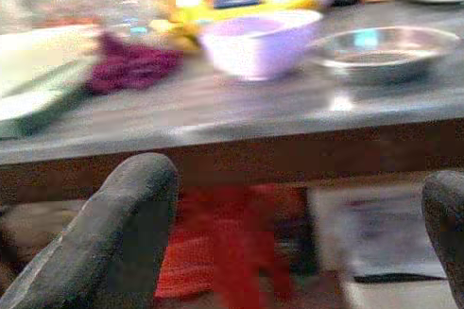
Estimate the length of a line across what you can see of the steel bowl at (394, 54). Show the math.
Physical size ≈ 15.8 cm
Opposite edges: (314, 54), (447, 54)
Size in the image = 447 − 314 = 133 px
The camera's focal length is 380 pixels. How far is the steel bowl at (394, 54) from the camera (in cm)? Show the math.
Depth = focal length × physical size / size in the image = 380 × 15.8 / 133 = 45.1 cm
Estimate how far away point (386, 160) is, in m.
0.399
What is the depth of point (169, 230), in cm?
9.6
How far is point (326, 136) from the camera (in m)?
0.378
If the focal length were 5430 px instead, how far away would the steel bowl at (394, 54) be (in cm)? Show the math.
Depth = focal length × physical size / size in the image = 5430 × 15.8 / 133 = 645.1 cm
